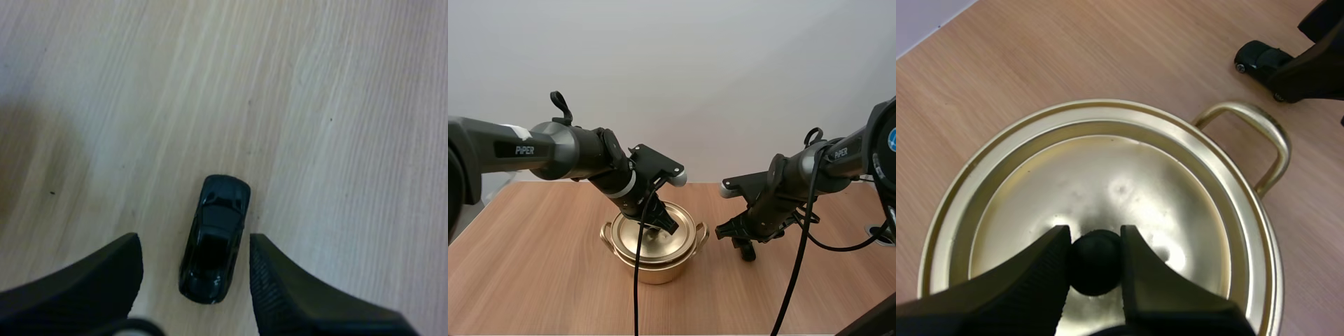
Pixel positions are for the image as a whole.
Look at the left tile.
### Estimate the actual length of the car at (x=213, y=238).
Approx. 0.068 m.

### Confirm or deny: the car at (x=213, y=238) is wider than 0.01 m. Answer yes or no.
Yes.

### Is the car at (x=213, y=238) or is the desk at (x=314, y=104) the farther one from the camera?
The desk.

